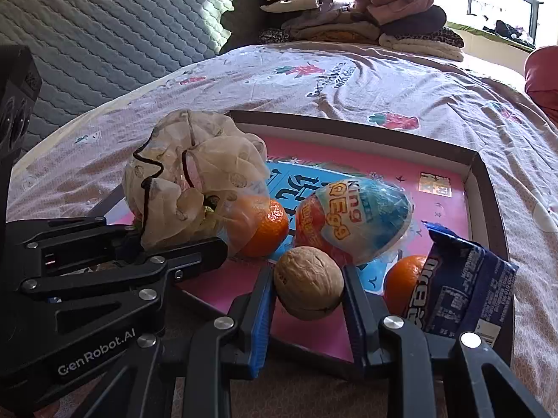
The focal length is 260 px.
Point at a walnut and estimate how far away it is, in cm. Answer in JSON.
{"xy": [308, 283], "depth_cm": 9.9}
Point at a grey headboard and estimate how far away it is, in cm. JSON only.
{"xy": [121, 24], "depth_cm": 49.7}
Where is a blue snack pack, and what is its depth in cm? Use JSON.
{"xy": [460, 291], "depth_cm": 8.3}
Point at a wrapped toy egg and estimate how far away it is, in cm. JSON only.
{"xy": [354, 219], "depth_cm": 12.8}
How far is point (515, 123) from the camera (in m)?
0.349
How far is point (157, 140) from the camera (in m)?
0.128
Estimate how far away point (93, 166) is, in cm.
26.6
